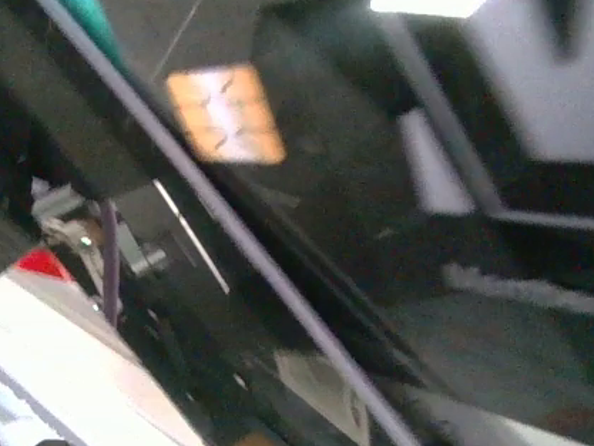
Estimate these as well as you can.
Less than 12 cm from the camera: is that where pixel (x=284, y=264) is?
yes
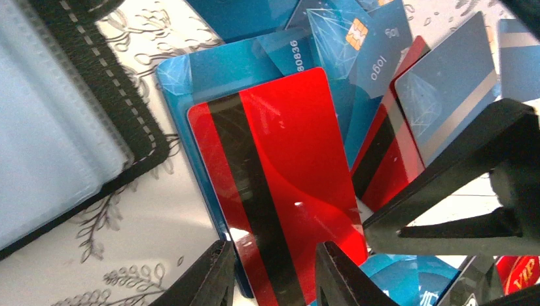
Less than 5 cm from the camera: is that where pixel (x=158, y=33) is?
no
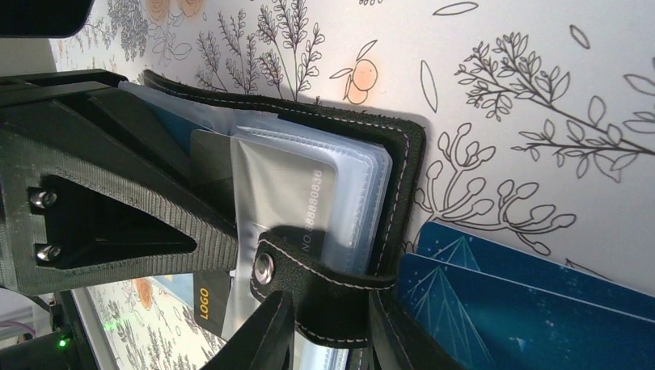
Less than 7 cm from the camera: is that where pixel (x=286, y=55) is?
no
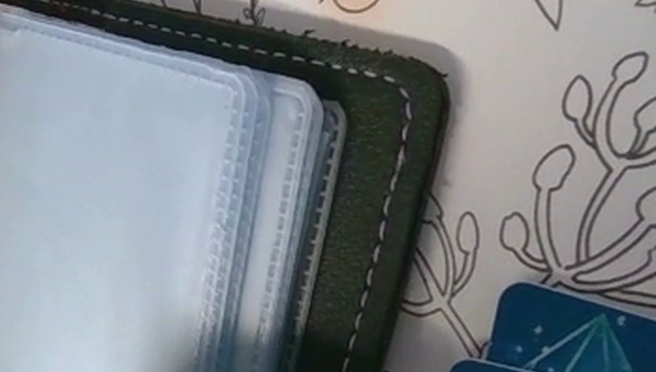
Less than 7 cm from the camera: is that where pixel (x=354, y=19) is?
no
